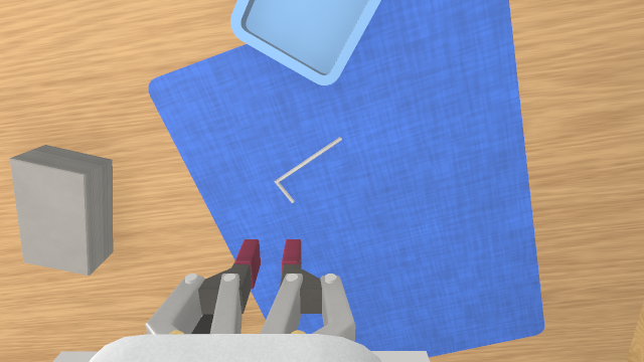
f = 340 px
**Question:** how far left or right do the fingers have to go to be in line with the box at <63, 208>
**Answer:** 17.4 cm left, more or less.

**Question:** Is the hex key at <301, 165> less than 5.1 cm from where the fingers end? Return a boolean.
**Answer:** False

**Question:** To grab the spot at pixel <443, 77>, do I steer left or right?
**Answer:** Right, that's it.

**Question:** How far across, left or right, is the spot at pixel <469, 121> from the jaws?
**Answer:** It comes to 13.7 cm right.

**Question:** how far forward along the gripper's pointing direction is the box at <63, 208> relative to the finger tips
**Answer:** Approximately 9.4 cm.

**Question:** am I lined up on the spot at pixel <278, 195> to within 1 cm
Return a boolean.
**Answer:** False

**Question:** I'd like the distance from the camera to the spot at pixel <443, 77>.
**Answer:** Depth: 24.9 cm.

